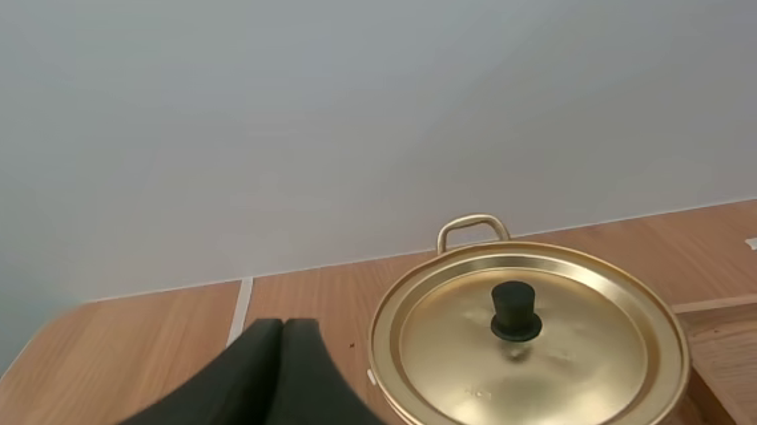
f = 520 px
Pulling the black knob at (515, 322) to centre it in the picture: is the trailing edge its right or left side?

right

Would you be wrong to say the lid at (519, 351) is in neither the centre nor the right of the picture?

yes

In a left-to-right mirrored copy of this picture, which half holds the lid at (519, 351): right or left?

left

